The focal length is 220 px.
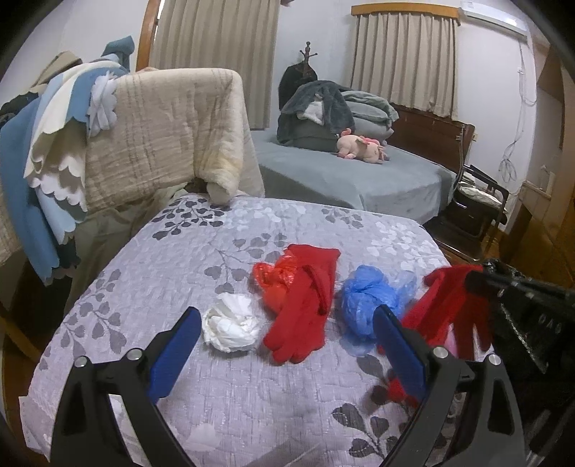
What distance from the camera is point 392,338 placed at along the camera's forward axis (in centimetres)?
8.5

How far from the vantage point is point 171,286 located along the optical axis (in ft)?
0.791

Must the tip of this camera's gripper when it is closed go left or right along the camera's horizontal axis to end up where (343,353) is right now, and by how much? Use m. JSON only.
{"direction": "right", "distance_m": 0.056}

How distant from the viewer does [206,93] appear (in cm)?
35.9

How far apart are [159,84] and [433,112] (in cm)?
257.3

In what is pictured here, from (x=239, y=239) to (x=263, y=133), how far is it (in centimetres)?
182.7

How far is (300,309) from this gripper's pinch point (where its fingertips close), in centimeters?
6.8

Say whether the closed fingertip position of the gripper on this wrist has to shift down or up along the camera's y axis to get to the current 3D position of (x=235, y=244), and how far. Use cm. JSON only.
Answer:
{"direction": "up", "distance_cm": 3.6}

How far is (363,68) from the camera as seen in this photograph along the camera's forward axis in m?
2.054

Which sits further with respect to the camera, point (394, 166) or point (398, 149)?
point (398, 149)

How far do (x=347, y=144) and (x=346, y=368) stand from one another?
1.244m

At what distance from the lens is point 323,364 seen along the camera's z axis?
7.25 inches

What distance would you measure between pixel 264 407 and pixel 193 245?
24.9 cm

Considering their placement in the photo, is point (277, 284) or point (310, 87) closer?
point (277, 284)

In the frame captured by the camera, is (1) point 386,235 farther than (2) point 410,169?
No

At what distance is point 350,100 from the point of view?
124.4 cm

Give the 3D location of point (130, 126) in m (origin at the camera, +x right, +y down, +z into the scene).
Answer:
(-0.301, -0.228, 0.297)

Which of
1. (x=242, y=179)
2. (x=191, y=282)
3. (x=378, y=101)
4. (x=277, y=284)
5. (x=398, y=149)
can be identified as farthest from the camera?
(x=398, y=149)

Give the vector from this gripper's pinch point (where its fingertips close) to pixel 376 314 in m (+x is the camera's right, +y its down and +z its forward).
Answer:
(0.048, 0.002, -0.024)

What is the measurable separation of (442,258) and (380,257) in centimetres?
14.2

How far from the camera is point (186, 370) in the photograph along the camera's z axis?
0.161m

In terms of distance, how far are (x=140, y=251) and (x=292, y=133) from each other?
137.5 centimetres

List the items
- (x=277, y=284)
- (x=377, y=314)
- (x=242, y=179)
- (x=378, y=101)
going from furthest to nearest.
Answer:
(x=378, y=101) > (x=242, y=179) > (x=277, y=284) > (x=377, y=314)

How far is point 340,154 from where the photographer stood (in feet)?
3.920

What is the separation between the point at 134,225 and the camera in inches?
47.72

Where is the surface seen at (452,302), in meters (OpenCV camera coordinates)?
(0.152, 0.053, 0.156)

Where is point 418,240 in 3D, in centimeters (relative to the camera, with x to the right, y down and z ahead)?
(26.2, -0.9, 38.3)
